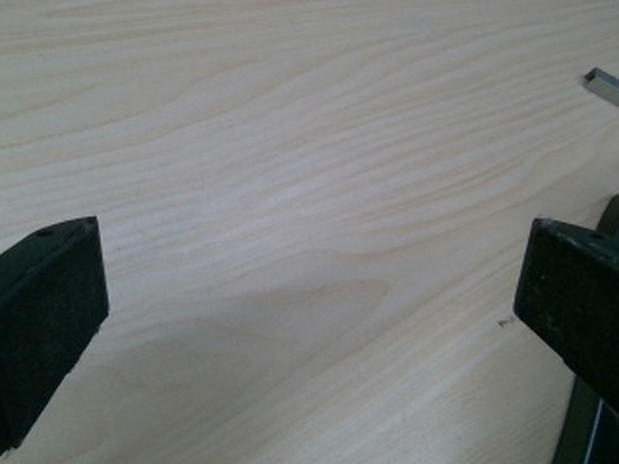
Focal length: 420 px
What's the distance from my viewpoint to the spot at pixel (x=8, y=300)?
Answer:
approximately 6.0 centimetres
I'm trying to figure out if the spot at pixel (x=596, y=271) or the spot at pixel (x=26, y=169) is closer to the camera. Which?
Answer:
the spot at pixel (x=596, y=271)
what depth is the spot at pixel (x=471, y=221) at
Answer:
approximately 22.7 centimetres
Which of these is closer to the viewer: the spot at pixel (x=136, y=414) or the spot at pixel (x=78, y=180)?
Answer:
the spot at pixel (x=136, y=414)
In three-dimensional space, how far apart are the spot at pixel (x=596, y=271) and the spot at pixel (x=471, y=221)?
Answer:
approximately 15.3 centimetres
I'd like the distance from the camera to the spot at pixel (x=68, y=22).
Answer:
approximately 19.8 centimetres
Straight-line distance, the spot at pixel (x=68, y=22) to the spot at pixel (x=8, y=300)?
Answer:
approximately 19.3 centimetres
